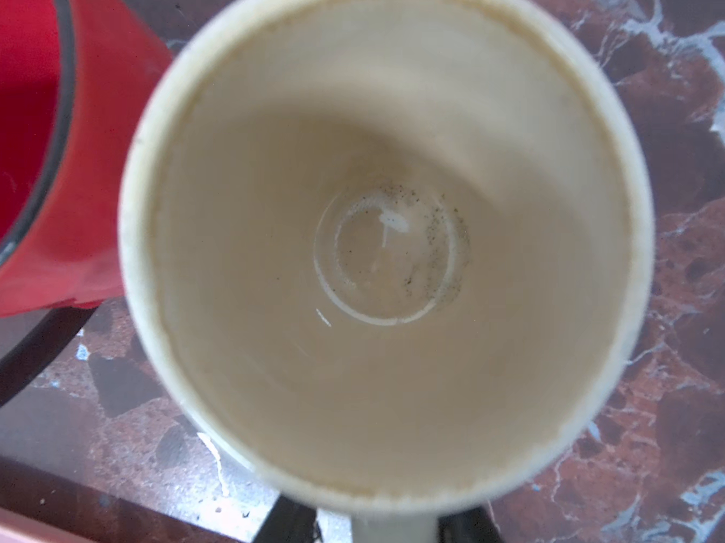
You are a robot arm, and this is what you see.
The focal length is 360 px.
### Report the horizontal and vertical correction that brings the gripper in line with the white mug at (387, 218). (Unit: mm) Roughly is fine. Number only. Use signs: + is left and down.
[-4, -43]

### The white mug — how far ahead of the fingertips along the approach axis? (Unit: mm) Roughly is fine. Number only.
67

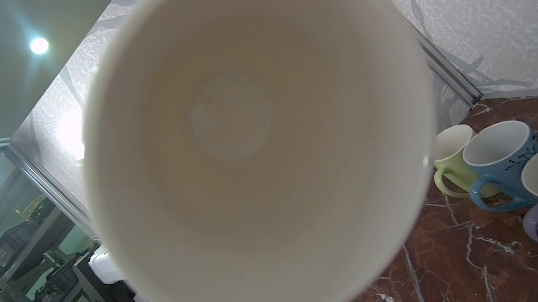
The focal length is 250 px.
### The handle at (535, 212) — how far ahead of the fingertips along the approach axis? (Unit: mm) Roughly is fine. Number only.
150

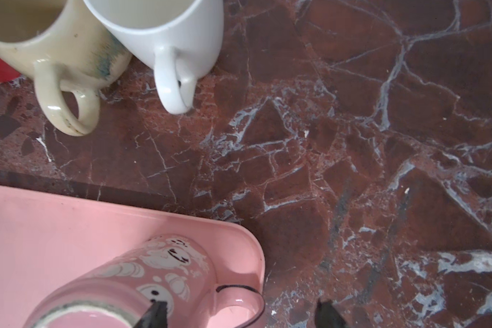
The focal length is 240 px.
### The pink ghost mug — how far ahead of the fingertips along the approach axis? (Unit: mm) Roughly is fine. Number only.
10

